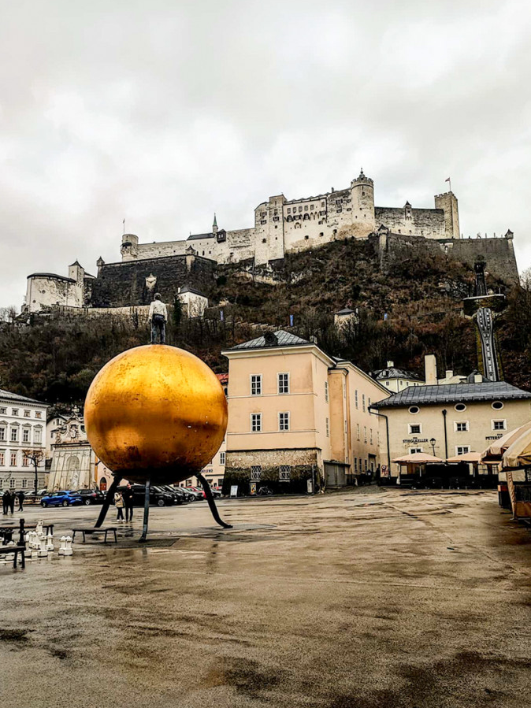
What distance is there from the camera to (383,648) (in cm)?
579

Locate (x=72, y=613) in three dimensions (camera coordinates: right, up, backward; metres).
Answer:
(-2.31, -3.11, -7.70)

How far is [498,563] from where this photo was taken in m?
10.6

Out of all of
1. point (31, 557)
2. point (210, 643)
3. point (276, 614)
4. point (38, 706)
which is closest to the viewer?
point (38, 706)

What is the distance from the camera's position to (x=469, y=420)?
145 ft

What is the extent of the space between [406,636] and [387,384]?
236 feet

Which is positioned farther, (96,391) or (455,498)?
(455,498)

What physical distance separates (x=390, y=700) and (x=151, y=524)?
17882 mm

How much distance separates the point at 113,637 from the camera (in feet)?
21.0

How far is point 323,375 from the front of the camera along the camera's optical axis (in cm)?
4640

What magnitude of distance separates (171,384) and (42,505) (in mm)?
34174

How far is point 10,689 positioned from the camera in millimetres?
4964

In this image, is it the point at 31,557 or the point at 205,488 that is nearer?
the point at 31,557

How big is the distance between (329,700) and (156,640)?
2.27 m

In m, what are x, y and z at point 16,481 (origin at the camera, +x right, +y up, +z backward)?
(-28.01, -14.41, -72.44)

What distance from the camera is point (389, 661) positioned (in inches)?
212

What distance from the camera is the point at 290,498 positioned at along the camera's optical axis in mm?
36703

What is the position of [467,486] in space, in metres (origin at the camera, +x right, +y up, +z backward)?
(12.43, -8.16, -39.09)

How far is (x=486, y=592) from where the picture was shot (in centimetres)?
818

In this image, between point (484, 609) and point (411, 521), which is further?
point (411, 521)

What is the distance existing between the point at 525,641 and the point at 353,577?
144 inches

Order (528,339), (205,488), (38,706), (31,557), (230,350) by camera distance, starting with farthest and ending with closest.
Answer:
1. (528,339)
2. (230,350)
3. (205,488)
4. (31,557)
5. (38,706)

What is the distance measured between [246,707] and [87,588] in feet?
18.2
